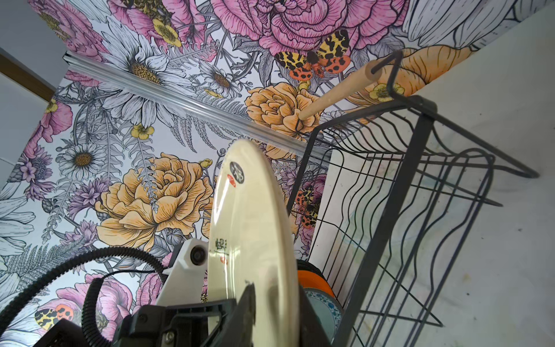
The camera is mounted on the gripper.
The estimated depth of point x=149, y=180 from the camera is 64.9 cm.
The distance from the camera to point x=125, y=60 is 60.1 cm.
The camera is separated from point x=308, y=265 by 45.0 cm.
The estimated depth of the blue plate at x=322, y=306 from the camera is 37.5 cm.
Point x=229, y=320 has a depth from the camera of 7.0 cm.
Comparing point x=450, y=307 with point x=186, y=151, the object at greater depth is point x=186, y=151.
